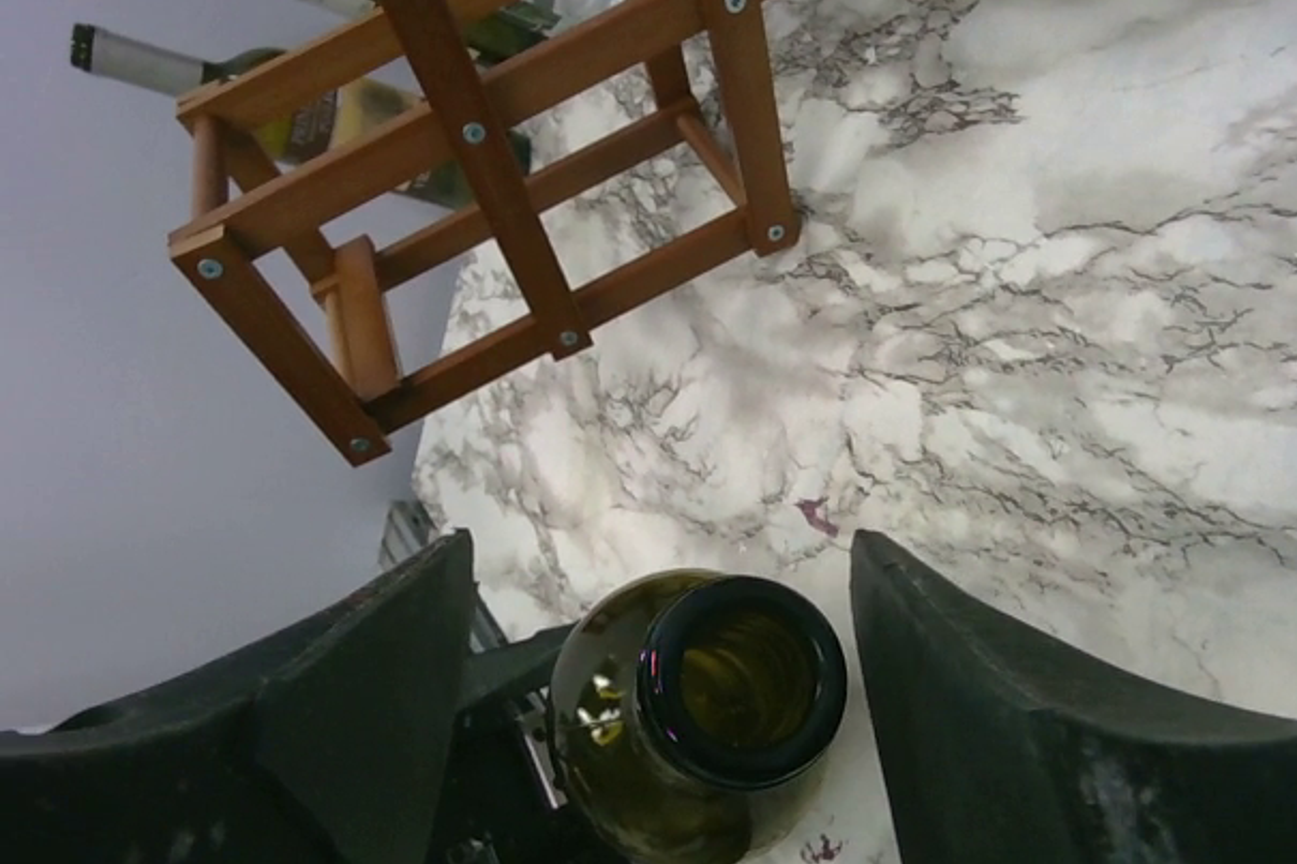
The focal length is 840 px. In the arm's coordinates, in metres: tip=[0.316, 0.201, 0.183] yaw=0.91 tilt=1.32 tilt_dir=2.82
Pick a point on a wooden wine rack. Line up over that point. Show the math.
Wooden wine rack: at (354, 393)
Going straight down, the gripper lands at: (1138, 596)
Error right in the image: about -0.237 m
Error up in the image: about 0.101 m
Image right, in the arm's axes = (cos(yaw), sin(yaw)) = (cos(0.91), sin(0.91)) = (0.614, 0.790)
Image up, in the arm's axes = (-sin(yaw), cos(yaw)) = (-0.790, 0.614)
Move = error right * image right + error up * image up = -0.237 * (0.614, 0.790) + 0.101 * (-0.790, 0.614) = (-0.225, -0.125) m
Goal = tip + move = (0.316, 0.201) + (-0.225, -0.125) = (0.091, 0.076) m
Length of the move = sqrt((-0.225)^2 + (-0.125)^2) = 0.257 m
Lined up already (within 0.02 m)? 0.257 >= 0.02, so no
